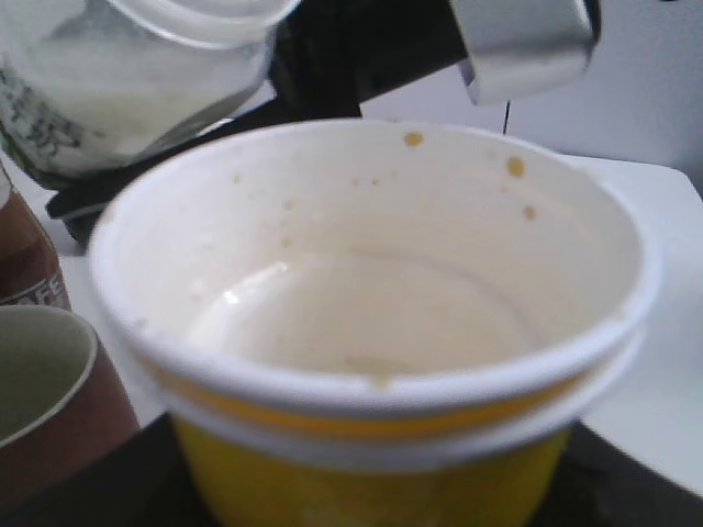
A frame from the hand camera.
How far is point (644, 24) from where the picture was taken?
A) 52.9 centimeters B) 229.0 centimeters C) 25.5 centimeters D) 110.1 centimeters
=> A
I wonder if point (439, 98) is further away from the camera than point (76, 303).
A) Yes B) No
=> A
Which of point (689, 19) and point (40, 230) is at the greater distance from the camera?
A) point (40, 230) B) point (689, 19)
=> B
Checking: how far is point (691, 261) from my camera right now?
A) 180.7 centimeters B) 87.0 centimeters C) 41.9 centimeters
=> C
From the camera, how far is point (60, 446)?
A) 16.3 centimeters B) 24.0 centimeters
=> A
Distance from point (60, 446) to point (40, 230)?
A) 51.4 centimeters B) 13.6 centimeters C) 26.4 centimeters D) 7.0 centimeters
=> B
